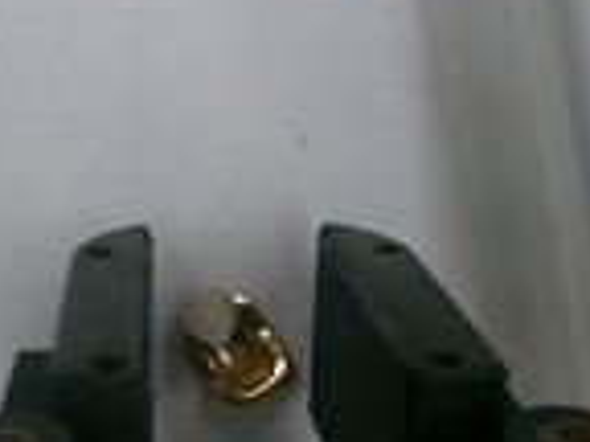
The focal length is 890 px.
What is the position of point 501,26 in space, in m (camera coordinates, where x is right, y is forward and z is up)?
(0.025, 0.116, 0.024)

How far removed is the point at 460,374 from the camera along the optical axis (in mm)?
71

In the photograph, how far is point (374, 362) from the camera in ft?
0.25

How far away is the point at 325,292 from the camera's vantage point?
0.09 meters

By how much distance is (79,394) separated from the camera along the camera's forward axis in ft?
0.21

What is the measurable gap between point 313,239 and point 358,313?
0.03 metres

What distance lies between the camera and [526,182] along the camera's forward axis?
11.6 cm

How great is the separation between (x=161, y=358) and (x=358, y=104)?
40 millimetres

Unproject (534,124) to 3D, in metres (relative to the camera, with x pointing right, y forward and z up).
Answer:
(0.029, 0.116, 0.012)

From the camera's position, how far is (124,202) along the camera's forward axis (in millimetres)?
111

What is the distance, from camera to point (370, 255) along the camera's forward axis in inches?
3.47

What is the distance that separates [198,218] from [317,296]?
0.02m

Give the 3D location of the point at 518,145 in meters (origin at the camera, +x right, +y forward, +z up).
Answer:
(0.027, 0.116, 0.009)

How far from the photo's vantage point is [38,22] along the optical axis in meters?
0.11

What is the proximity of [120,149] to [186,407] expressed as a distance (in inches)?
1.32

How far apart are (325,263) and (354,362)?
0.01 meters

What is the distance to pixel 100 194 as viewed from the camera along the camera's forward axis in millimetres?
110
